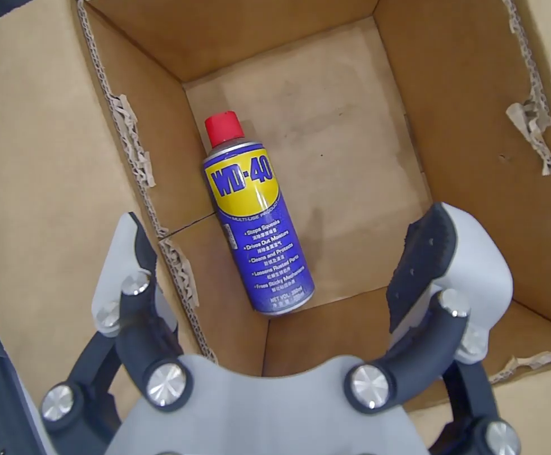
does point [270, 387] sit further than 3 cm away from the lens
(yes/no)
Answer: Yes
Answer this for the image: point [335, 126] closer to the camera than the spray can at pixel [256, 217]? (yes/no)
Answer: No
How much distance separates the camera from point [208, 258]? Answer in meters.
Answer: Around 0.210 m.
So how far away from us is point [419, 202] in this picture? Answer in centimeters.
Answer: Maybe 29.0 cm.
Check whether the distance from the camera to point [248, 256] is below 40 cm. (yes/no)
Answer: Yes
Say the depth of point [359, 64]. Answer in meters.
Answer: 0.268 m, roughly.
